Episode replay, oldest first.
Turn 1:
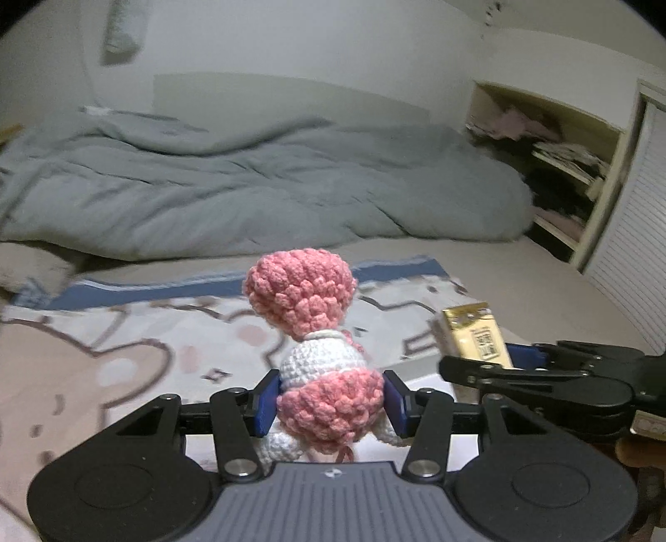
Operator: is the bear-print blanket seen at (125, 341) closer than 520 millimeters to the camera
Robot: yes
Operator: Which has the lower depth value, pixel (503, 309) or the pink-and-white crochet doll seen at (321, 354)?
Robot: pink-and-white crochet doll seen at (321, 354)
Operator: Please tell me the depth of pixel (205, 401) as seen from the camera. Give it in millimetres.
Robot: 363
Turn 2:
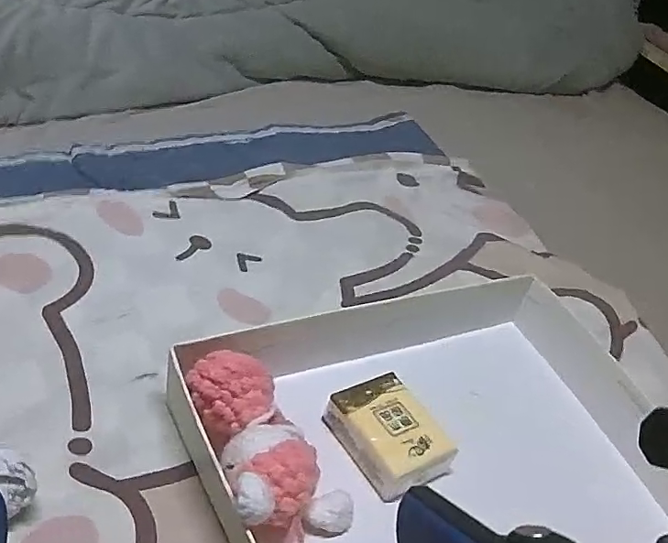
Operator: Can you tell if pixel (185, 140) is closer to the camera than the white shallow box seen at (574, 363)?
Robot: no
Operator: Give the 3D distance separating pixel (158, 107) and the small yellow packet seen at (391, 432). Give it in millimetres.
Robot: 487
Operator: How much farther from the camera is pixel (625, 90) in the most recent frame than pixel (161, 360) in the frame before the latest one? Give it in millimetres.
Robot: 819
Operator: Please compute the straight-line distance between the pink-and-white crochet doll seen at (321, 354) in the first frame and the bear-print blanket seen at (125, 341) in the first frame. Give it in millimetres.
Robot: 409
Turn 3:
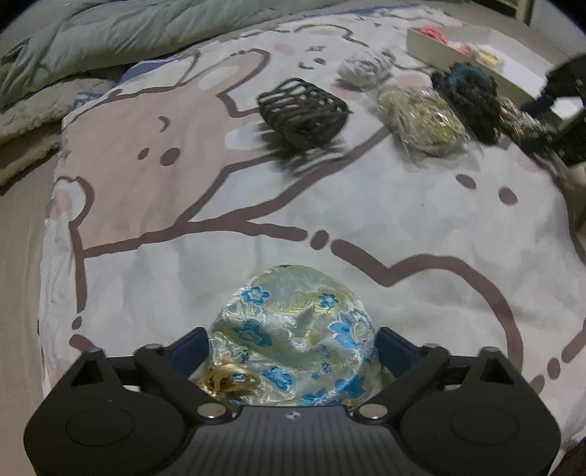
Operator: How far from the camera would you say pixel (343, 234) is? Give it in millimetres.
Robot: 185
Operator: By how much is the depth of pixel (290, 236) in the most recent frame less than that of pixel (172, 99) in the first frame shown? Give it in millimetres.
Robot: 603
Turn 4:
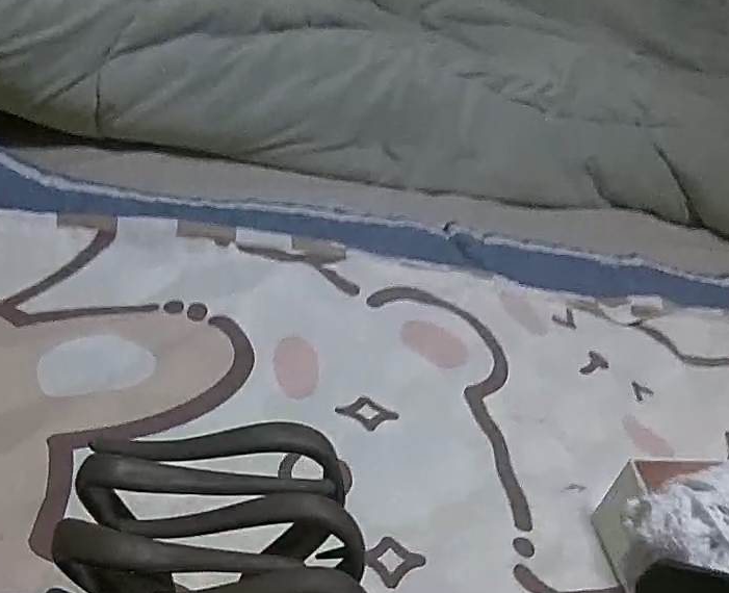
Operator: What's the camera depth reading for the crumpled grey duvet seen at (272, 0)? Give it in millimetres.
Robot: 746
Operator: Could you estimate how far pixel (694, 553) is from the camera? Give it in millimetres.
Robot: 177
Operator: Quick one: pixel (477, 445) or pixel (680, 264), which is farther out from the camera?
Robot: pixel (680, 264)
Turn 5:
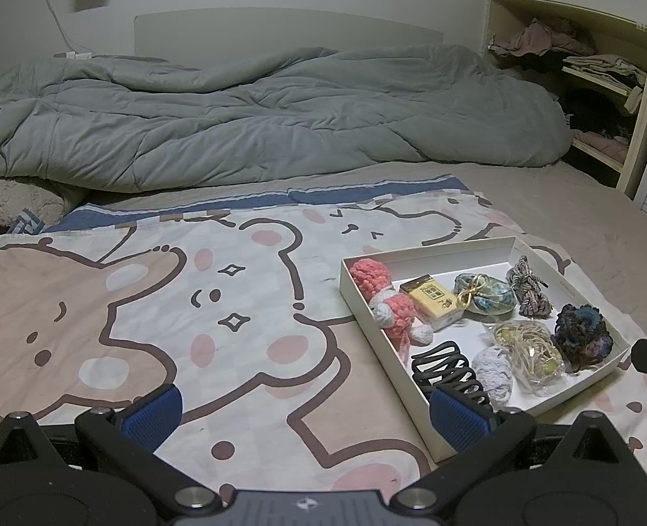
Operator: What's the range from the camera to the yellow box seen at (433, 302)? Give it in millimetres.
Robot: 445
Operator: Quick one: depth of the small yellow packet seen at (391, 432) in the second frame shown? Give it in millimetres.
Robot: 410
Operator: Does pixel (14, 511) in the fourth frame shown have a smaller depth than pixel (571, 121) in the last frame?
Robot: yes
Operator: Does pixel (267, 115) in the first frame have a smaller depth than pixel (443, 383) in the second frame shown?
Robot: no
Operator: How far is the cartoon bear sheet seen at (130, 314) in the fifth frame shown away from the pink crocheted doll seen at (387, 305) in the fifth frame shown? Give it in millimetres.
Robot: 310
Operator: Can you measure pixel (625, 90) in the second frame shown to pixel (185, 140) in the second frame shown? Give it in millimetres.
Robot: 919
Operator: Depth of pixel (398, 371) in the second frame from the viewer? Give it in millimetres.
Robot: 491
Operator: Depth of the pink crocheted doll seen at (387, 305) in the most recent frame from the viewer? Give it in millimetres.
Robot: 381
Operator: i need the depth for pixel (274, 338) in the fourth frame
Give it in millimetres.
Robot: 461
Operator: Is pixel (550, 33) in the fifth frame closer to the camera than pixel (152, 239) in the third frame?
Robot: no
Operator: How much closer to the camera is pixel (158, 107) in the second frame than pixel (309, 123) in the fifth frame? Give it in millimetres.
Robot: 117
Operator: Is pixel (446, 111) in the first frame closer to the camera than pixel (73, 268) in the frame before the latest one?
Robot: no
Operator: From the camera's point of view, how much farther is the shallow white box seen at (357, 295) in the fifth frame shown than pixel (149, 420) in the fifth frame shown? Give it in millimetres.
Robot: 326
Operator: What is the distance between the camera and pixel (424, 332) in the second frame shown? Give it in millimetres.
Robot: 518
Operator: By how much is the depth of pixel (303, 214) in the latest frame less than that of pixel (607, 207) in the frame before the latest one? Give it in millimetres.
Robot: 223
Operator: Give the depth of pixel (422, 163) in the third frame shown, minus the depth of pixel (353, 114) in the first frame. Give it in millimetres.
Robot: -872
